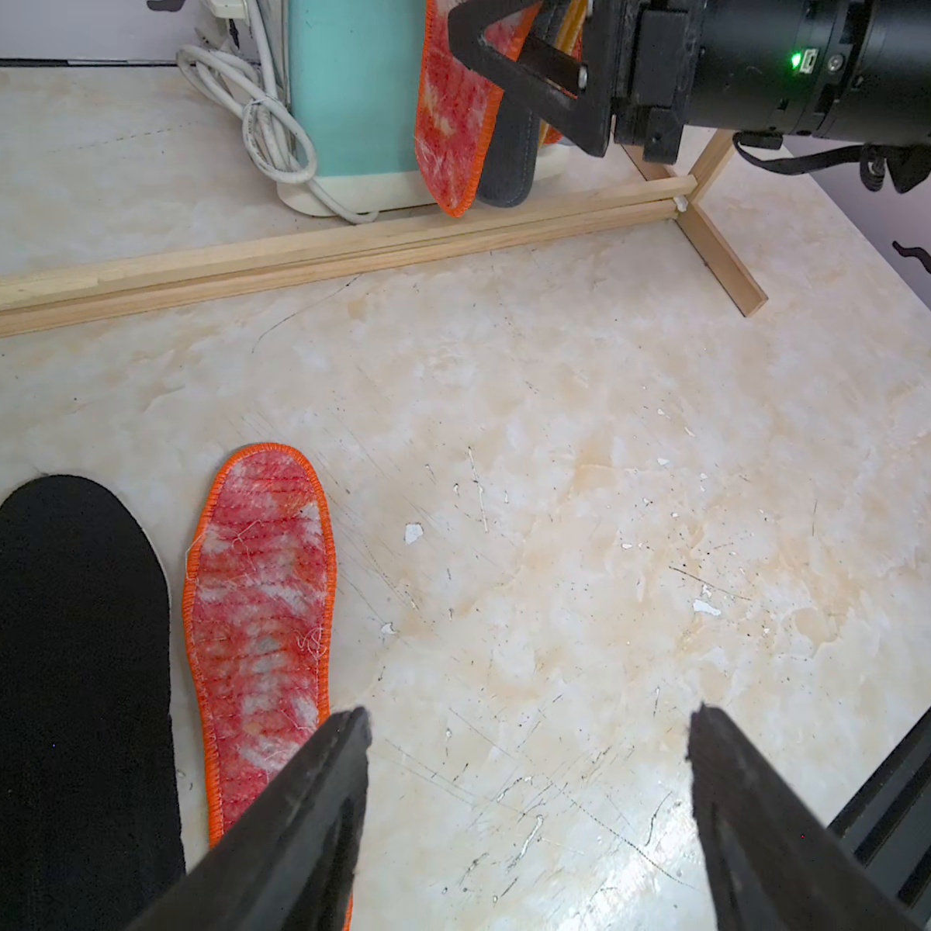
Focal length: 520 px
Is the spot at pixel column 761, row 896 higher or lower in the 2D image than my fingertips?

Lower

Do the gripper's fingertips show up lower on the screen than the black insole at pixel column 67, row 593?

Yes

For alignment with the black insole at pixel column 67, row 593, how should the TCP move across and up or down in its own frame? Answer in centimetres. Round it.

Left by 22 cm, then down by 9 cm

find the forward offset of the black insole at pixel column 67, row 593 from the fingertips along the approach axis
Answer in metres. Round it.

Approximately 0.13 m

